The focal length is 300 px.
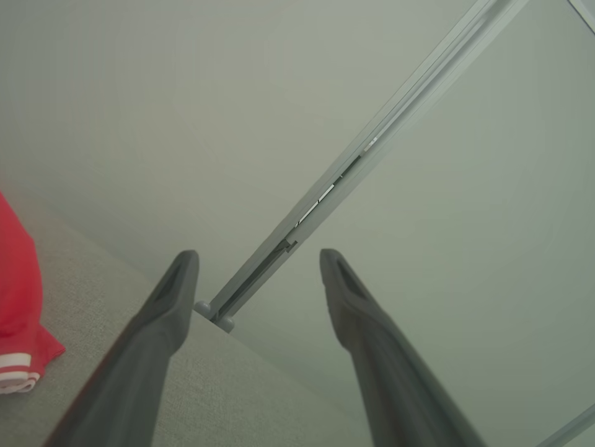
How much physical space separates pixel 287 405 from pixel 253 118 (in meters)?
0.512

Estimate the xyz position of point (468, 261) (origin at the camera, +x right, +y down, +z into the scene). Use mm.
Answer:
(396, 90, 746)

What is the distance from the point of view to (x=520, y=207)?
0.723m

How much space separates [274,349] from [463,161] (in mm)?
617

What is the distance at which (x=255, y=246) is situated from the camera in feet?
2.245

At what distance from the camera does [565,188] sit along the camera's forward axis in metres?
0.720

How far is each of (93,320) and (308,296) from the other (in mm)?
523

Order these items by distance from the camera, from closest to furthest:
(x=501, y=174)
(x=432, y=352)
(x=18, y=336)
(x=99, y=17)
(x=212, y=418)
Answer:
(x=18, y=336)
(x=212, y=418)
(x=99, y=17)
(x=501, y=174)
(x=432, y=352)

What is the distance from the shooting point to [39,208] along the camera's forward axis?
36.0cm

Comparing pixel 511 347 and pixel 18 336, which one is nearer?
pixel 18 336

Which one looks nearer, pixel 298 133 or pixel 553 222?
pixel 298 133

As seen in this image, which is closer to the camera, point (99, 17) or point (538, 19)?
point (99, 17)

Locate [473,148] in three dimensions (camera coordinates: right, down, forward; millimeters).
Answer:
(366, -158, 682)

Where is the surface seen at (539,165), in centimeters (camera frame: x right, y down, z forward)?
(51.9, -12.5, 70.3)

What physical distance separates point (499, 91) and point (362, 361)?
0.765 meters

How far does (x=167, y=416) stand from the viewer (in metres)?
0.246

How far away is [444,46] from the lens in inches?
24.33

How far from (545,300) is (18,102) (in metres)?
1.278

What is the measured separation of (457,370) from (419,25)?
81.2 cm

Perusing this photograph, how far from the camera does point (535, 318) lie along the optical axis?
31.35 inches

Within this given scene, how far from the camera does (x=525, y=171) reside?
0.704 metres

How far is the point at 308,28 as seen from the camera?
0.587m

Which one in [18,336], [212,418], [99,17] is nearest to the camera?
[18,336]
